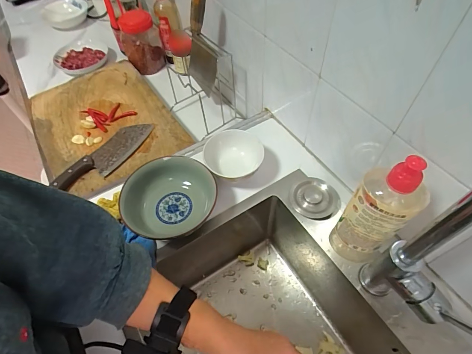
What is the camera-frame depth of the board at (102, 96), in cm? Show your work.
Edge pixels: (51, 180), (180, 122)
Real size parallel to the image plane ≈ 35.9 cm
Size in the image = √((180 − 51)² + (180 − 122)²) = 141 px
Focal length ≈ 290 px
Depth = focal length × real size ÷ size in the image = 290 × 35.9 ÷ 141 = 73.8 cm
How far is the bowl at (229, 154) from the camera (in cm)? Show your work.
Edge pixels: (202, 153), (264, 153)
Real size parallel to the image plane ≈ 11.8 cm
Size in the image = 264 − 202 = 62 px
Depth = focal length × real size ÷ size in the image = 290 × 11.8 ÷ 62 = 55.2 cm
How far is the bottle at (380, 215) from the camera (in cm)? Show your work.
Edge pixels: (332, 248), (426, 161)
Real size parallel to the image plane ≈ 16.5 cm
Size in the image = √((426 − 332)² + (248 − 161)²) = 128 px
Depth = focal length × real size ÷ size in the image = 290 × 16.5 ÷ 128 = 37.4 cm
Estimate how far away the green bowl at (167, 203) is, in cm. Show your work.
Edge pixels: (119, 197), (216, 197)
Real size parallel to the image plane ≈ 17.1 cm
Size in the image = 216 − 119 = 97 px
Depth = focal length × real size ÷ size in the image = 290 × 17.1 ÷ 97 = 51.1 cm
